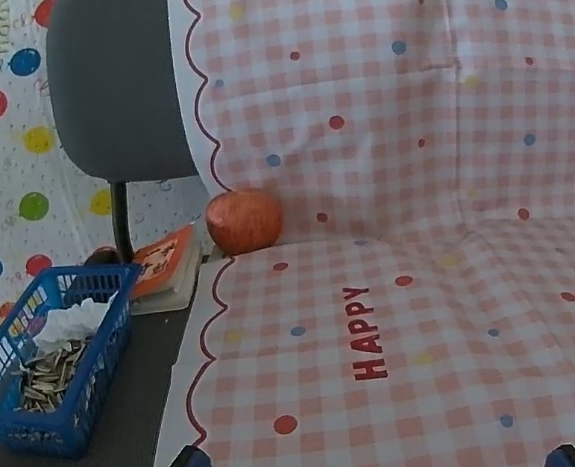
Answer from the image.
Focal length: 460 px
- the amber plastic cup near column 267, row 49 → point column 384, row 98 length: Not visible
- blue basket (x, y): column 48, row 358
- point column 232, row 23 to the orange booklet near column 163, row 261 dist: 25 cm
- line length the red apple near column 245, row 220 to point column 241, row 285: 8 cm
